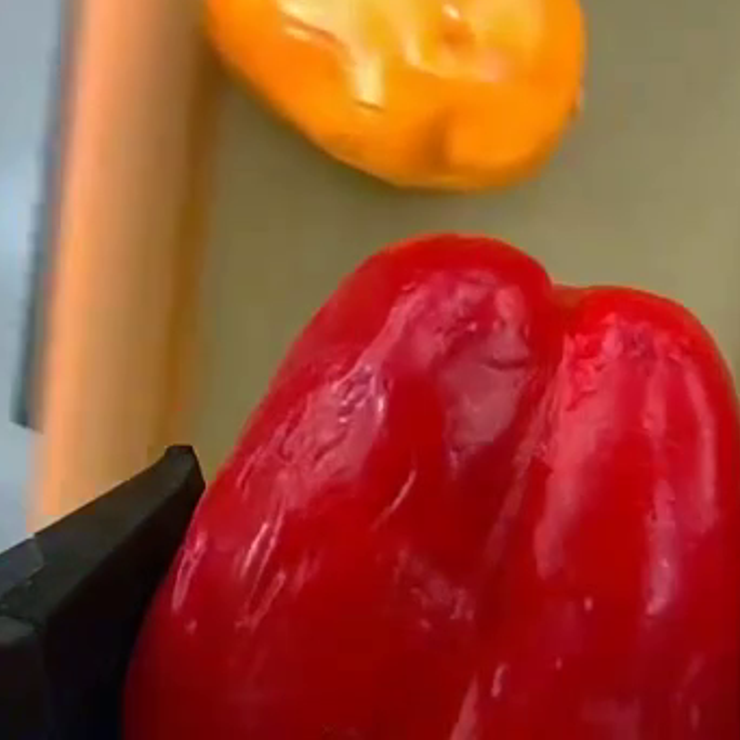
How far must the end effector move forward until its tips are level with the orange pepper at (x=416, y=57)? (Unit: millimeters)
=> 57 mm.
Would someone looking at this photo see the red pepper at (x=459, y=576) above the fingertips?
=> No.
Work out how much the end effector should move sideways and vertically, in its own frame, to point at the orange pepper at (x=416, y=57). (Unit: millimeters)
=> 4 mm right, 64 mm up.
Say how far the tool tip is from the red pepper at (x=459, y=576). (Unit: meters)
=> 0.040 m.
